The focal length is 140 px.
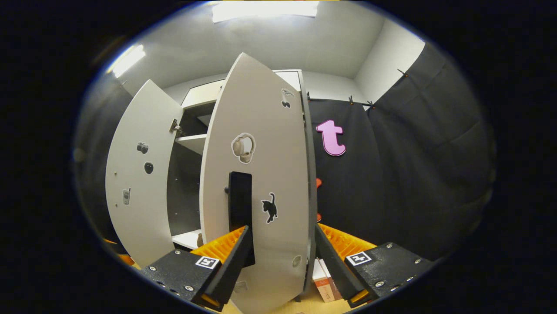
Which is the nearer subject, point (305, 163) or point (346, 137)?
point (305, 163)

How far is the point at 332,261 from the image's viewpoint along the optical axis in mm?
71

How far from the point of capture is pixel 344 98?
4.868ft

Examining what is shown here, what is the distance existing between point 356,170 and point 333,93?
1309 mm

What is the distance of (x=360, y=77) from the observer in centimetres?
149.8

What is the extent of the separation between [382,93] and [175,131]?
190.9 cm

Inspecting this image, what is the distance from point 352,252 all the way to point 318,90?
1.856 meters

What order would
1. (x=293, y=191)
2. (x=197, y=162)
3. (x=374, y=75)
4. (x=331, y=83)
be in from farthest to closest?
(x=331, y=83)
(x=374, y=75)
(x=197, y=162)
(x=293, y=191)

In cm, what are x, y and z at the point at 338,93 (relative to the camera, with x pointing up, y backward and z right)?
(99.2, -150.7, 77.2)

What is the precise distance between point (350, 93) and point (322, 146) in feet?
4.401

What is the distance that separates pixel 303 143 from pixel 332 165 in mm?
527

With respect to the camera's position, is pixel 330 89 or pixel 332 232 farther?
pixel 330 89

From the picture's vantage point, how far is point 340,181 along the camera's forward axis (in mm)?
768

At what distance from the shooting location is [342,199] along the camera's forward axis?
73.0 cm

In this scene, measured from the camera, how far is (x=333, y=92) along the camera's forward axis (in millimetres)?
1510

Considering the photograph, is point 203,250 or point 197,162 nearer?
point 203,250

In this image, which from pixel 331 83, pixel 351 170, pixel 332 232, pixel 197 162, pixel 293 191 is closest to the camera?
pixel 332 232

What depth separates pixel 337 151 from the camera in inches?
32.65

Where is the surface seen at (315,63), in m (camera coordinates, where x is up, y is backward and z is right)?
(1.552, -1.450, 0.505)

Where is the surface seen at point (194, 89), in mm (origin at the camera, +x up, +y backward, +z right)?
(385, -487, -406)

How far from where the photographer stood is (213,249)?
3.21 inches

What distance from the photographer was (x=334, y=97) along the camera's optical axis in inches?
58.51

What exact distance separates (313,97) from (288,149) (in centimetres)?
148.9
